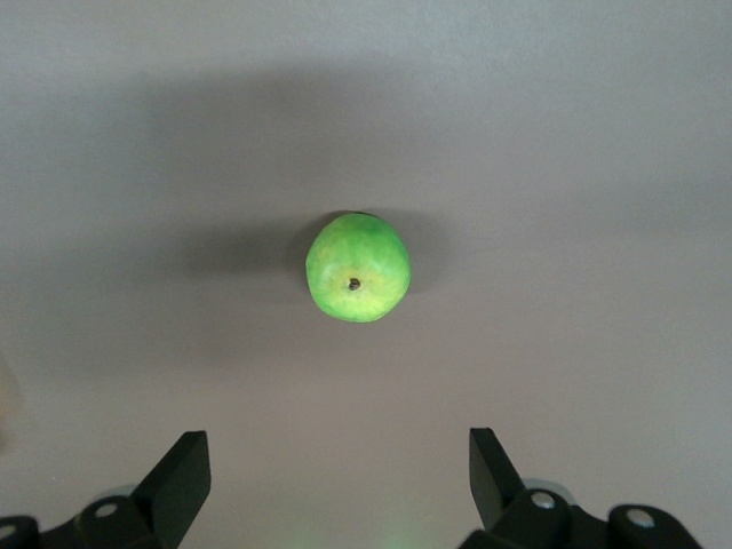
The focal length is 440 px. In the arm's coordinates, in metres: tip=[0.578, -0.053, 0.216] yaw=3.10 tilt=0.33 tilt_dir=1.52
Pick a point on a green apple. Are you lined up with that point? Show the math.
Green apple: at (357, 263)
Spot straight below the gripper: (351, 262)
Offset right in the image: about 0.004 m
Offset up in the image: about -0.002 m
Image right, in the arm's axes = (cos(yaw), sin(yaw)) = (cos(3.10), sin(3.10)) = (-0.999, 0.042)
Image up, in the arm's axes = (-sin(yaw), cos(yaw)) = (-0.042, -0.999)
Move = offset right * image right + offset up * image up = 0.004 * (-0.999, 0.042) + (-0.002) * (-0.042, -0.999) = (-0.004, 0.002) m
Goal = tip + move = (0.578, -0.053) + (-0.004, 0.002) = (0.574, -0.051) m
Length of the move = sqrt((-0.004)^2 + 0.002^2) = 0.004 m
Lined up (within 0.02 m)? 0.004 < 0.02, so yes
